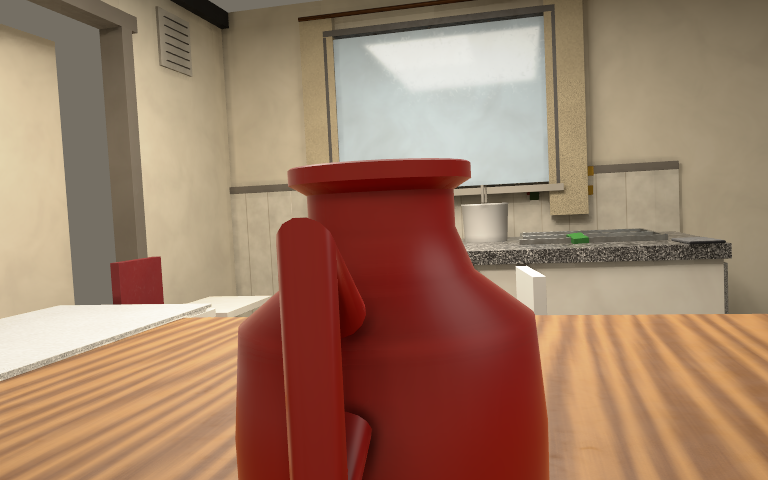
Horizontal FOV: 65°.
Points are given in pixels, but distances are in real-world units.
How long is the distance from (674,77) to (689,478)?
4377 millimetres

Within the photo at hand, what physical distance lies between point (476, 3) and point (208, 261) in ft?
9.37

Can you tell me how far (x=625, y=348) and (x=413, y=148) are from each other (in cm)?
371.4

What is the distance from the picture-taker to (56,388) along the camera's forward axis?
3.315ft

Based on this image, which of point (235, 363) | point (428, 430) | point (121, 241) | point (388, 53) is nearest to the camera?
point (428, 430)

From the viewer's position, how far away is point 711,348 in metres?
1.06

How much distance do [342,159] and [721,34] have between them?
2864 mm

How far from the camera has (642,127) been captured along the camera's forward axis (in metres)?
4.41

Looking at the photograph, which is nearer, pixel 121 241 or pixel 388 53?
pixel 121 241

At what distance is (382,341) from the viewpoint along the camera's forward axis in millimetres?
325

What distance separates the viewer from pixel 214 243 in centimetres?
484.8

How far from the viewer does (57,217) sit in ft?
12.35

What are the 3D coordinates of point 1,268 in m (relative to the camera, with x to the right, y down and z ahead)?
(-2.108, 0.157, 3.349)

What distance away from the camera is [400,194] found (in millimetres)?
368

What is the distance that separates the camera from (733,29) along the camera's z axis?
13.886ft

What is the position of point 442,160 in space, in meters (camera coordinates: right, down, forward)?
(0.035, -0.048, 0.367)

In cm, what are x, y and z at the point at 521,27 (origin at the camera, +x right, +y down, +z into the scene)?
(100.7, -155.7, 445.2)

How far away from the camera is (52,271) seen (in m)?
3.71

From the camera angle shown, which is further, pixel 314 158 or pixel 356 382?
pixel 314 158

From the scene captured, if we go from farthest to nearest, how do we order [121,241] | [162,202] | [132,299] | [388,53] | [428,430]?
[388,53] → [162,202] → [121,241] → [132,299] → [428,430]

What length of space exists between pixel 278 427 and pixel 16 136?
12.500ft

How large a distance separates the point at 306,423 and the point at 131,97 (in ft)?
12.97

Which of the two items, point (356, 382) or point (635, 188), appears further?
point (635, 188)
